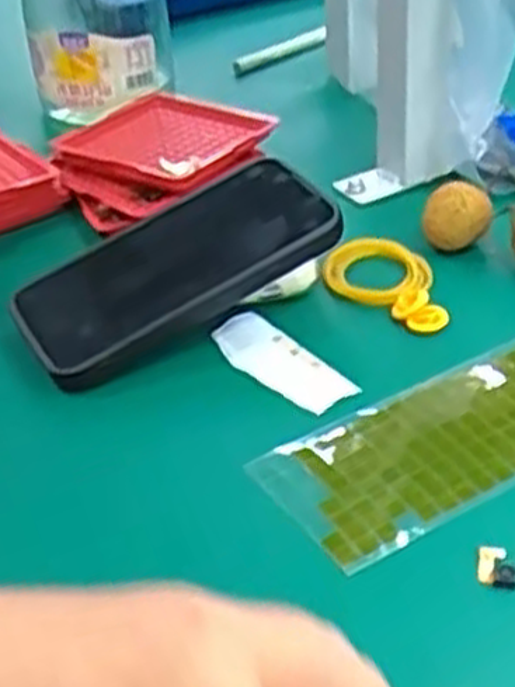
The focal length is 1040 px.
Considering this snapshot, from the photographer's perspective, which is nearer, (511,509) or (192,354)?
(511,509)

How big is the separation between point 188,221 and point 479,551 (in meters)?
0.243

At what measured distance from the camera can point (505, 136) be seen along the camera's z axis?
61.6cm

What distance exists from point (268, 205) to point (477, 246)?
0.116 metres

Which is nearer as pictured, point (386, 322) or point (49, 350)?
point (49, 350)

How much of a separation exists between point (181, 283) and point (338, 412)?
0.336 feet

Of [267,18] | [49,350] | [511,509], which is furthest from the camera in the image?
[267,18]

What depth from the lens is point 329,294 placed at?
21.24 inches

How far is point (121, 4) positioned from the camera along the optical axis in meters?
0.754

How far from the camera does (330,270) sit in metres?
0.542

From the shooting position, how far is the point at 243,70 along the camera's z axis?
0.777 m

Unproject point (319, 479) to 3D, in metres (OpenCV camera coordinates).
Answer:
(0.026, 0.056, 0.427)

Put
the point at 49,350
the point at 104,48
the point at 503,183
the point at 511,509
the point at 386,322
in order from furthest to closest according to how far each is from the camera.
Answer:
the point at 104,48 → the point at 503,183 → the point at 386,322 → the point at 49,350 → the point at 511,509

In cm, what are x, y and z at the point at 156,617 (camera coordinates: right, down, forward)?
(-2.3, 6.4, 24.0)

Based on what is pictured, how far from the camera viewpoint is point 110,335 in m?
0.477

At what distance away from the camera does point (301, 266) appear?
51.3 cm

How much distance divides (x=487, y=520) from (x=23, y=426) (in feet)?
0.874

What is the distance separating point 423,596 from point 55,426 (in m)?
0.243

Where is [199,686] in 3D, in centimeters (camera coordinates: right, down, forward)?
(-1.2, 7.4, 22.2)

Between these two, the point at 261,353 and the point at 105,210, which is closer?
the point at 261,353

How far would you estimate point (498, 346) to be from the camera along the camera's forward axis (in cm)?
50.2

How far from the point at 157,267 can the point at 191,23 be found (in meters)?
0.440

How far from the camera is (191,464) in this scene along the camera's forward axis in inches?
20.96
